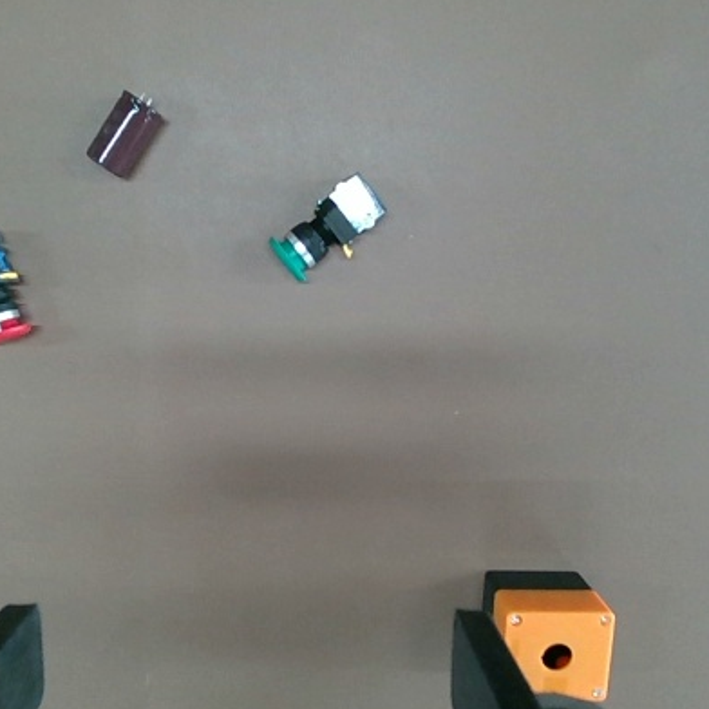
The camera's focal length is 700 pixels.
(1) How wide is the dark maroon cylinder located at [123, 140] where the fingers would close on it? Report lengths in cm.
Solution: 3.1 centimetres
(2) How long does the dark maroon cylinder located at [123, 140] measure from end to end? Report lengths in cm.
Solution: 5.3 centimetres
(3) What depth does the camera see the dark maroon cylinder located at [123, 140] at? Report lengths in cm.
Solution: 47.3 centimetres
